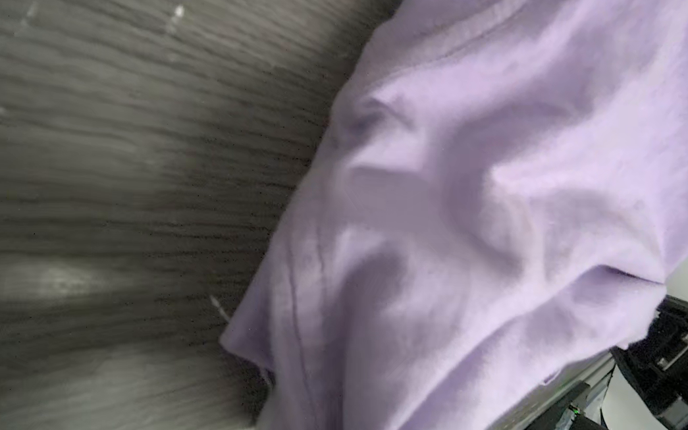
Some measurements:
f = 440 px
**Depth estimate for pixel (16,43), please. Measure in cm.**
~7.5cm

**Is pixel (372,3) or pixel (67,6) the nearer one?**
Pixel (67,6)

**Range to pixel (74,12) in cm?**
~7.9cm

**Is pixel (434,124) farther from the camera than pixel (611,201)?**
No

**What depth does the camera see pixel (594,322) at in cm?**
~13.9cm

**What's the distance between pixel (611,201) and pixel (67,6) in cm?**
~15.1cm

